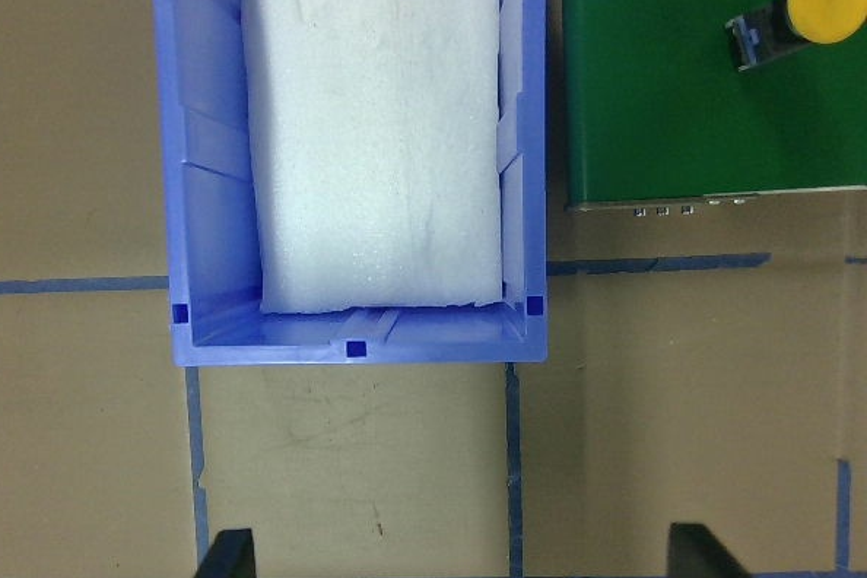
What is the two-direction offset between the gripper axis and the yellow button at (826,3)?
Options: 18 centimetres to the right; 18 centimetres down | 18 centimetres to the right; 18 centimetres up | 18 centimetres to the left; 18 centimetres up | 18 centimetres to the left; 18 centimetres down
18 centimetres to the right; 18 centimetres up

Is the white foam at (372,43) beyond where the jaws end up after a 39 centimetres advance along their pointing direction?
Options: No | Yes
No

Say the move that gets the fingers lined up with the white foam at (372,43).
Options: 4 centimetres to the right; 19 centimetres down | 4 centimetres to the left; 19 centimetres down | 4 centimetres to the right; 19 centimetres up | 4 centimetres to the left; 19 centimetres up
4 centimetres to the left; 19 centimetres up

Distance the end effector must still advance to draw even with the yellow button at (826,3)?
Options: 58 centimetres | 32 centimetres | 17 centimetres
17 centimetres

